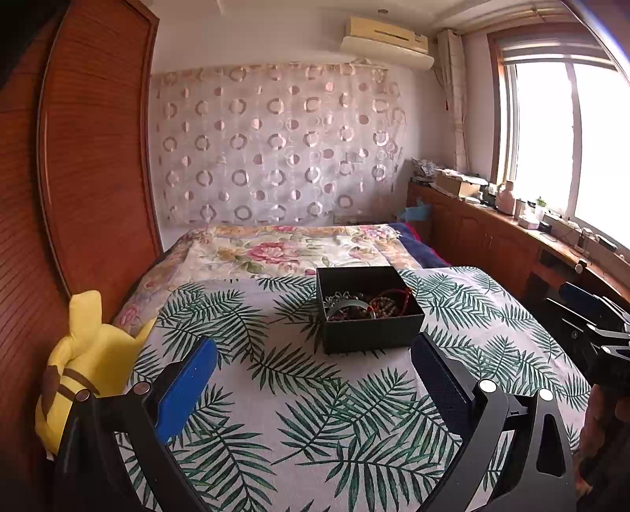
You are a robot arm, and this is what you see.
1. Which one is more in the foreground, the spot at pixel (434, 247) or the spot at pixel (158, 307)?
spot at pixel (158, 307)
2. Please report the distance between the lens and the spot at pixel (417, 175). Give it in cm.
208
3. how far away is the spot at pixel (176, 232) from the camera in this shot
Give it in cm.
204
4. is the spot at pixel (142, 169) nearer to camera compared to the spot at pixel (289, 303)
no
